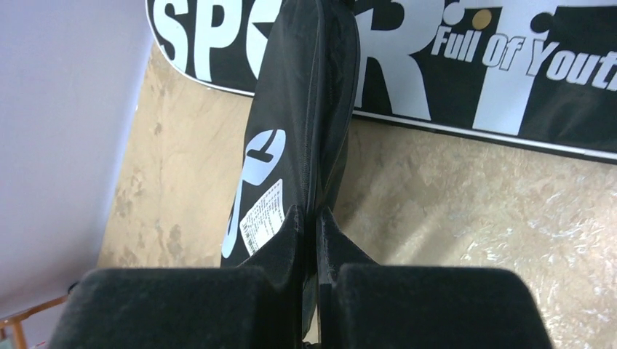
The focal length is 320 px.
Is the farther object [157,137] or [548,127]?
[157,137]

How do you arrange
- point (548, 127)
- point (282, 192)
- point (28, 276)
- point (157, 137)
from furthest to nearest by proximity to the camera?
point (28, 276) → point (157, 137) → point (548, 127) → point (282, 192)

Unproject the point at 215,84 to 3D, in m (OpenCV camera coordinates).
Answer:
(-0.111, -0.107, 0.355)

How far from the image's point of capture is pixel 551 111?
19.0cm

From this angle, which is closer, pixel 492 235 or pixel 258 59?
pixel 492 235

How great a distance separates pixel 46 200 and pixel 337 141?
599 mm

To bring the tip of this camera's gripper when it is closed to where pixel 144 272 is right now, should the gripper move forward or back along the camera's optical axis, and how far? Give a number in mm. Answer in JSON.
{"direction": "back", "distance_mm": 115}

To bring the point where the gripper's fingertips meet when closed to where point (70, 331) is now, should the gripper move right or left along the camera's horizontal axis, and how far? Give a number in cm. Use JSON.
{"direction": "left", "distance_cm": 2.2}

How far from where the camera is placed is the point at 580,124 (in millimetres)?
184

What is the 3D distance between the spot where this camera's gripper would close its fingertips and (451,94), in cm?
14.4

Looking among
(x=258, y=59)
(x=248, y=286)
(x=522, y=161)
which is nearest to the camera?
(x=248, y=286)

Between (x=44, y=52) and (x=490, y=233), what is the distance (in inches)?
20.84

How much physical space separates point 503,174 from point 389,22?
0.140 m

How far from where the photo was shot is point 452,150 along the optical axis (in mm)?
248

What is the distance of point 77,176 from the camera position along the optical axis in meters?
0.532

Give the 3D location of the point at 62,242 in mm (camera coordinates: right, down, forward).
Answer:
(-489, 121, 605)

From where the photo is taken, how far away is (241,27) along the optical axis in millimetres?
314

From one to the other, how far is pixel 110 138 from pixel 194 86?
226 millimetres

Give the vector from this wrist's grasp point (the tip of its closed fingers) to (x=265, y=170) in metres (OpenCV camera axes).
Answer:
(-0.028, -0.021, 0.045)

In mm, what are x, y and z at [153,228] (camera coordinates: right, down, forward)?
(-269, 82, 526)

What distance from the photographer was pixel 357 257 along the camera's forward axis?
0.283 ft

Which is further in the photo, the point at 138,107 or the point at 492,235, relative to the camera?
the point at 138,107

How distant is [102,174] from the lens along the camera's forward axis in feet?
1.862

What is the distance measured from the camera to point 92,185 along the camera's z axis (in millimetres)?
567

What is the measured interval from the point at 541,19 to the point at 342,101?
140mm

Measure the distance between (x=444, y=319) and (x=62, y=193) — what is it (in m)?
0.670

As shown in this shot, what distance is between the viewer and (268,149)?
0.198 m
